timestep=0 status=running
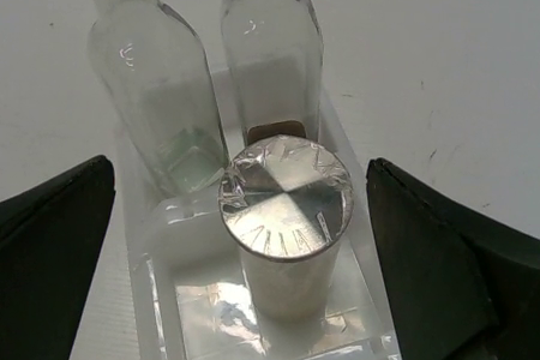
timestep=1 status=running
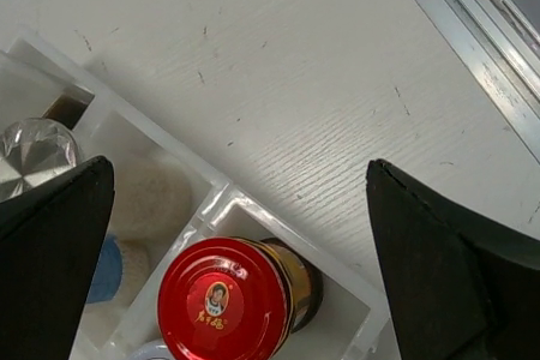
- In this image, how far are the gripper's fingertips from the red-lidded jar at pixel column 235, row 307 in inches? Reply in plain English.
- The separation between the fingertips and the red-lidded jar at pixel column 235, row 307 measures 4.0 inches.
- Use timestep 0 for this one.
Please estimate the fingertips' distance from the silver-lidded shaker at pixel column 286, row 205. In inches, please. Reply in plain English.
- Distance from the claw tips to the silver-lidded shaker at pixel column 286, row 205 is estimated at 3.6 inches.
